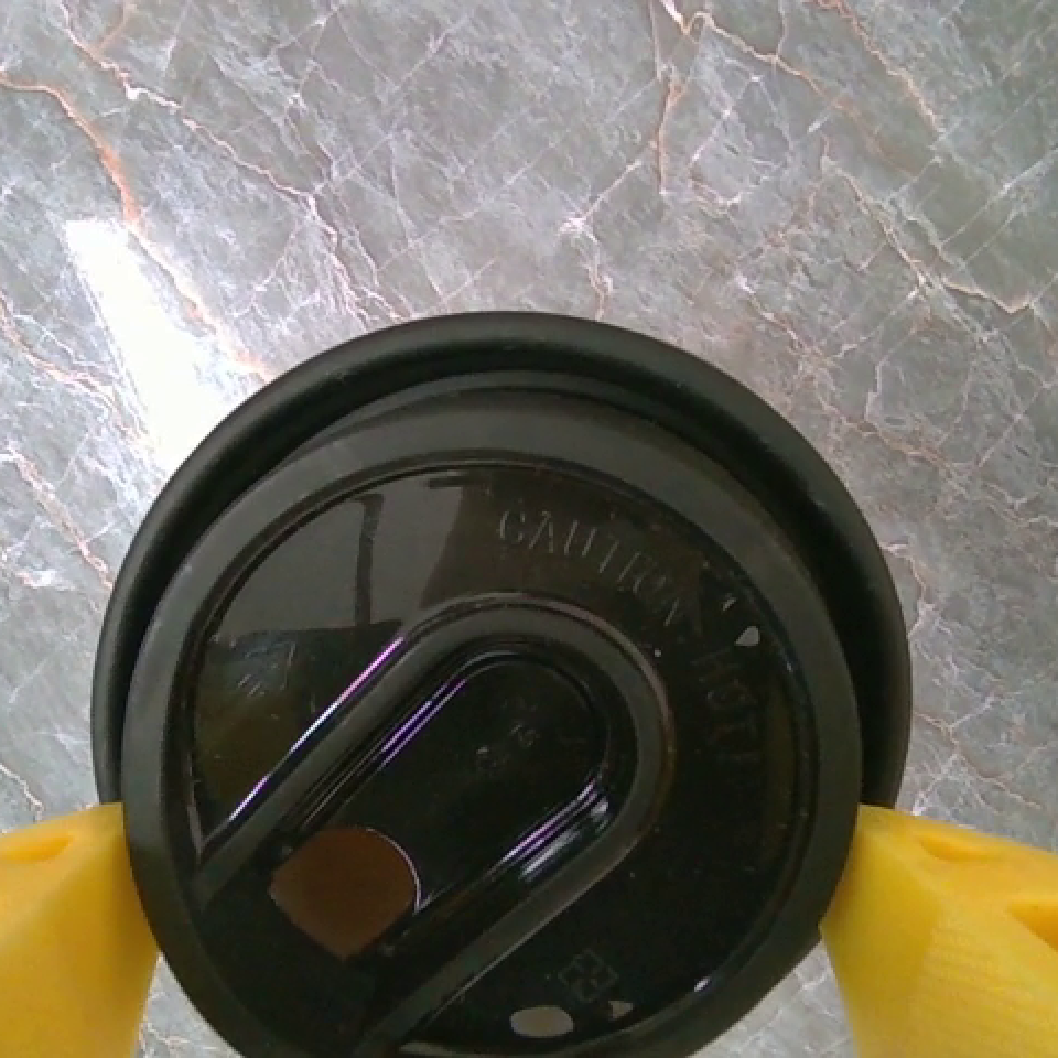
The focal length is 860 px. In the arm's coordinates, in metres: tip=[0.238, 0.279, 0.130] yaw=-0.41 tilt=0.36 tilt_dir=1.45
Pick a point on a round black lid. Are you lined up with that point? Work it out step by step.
Round black lid: at (494, 695)
Spot straight below the gripper: (495, 845)
Offset right in the image ~ 0.001 m
Offset up in the image ~ 0.019 m
Image right, in the arm's axes = (cos(yaw), sin(yaw)) = (cos(-0.41), sin(-0.41)) = (0.917, -0.399)
Image up, in the arm's axes = (-sin(yaw), cos(yaw)) = (0.399, 0.917)
Move = offset right * image right + offset up * image up = 0.001 * (0.917, -0.399) + 0.019 * (0.399, 0.917) = (0.008, 0.017) m
Goal = tip + move = (0.238, 0.279) + (0.008, 0.017) = (0.246, 0.296) m
Length of the move = sqrt(0.008**2 + 0.017**2) = 0.019 m
Lined up (within 0.02 m)? 0.019 < 0.02, so yes
